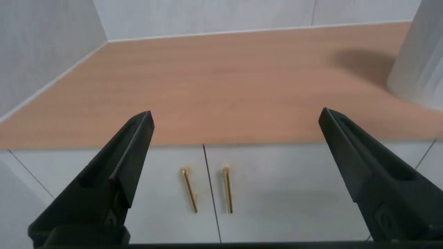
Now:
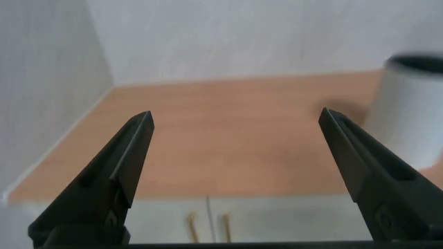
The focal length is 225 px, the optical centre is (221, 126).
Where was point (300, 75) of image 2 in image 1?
[313, 29]
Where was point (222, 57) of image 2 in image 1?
[226, 8]
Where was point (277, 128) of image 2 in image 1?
[288, 76]
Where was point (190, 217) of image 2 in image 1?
[184, 172]
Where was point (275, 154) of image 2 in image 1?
[286, 100]
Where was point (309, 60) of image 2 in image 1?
[324, 11]
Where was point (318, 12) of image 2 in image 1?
out of view
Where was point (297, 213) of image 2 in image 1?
[310, 168]
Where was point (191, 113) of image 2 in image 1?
[189, 64]
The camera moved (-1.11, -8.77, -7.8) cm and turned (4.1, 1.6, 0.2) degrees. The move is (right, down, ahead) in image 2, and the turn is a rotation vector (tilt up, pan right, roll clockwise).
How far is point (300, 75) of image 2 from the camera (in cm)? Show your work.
In image 1: (313, 29)
Lens distortion: small
With the camera's turn undone = (313, 29) rotated by (-4.1, -1.6, -0.2) degrees = (303, 48)
Shift in y = 48 - 75 = -27 px
Pixels from centre = 48 - 126 = -78 px
Depth = (focal length × move down - pixels from centre × move ahead) / shift = (225 × (-8.77) - (-78) × (-7.8)) / (-27) = (-1973.25 - 608.4) / (-27) = -2581.65 / (-27) = 95.6 cm
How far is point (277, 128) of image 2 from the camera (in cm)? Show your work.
In image 1: (288, 76)
Lens distortion: small
With the camera's turn undone = (288, 76) rotated by (-4.1, -1.6, -0.2) degrees = (280, 93)
Shift in y = 93 - 128 = -35 px
Pixels from centre = 93 - 126 = -33 px
Depth = (focal length × move down - pixels from centre × move ahead) / shift = (225 × (-8.77) - (-33) × (-7.8)) / (-35) = (-1973.25 - 257.4) / (-35) = -2230.65 / (-35) = 63.7 cm
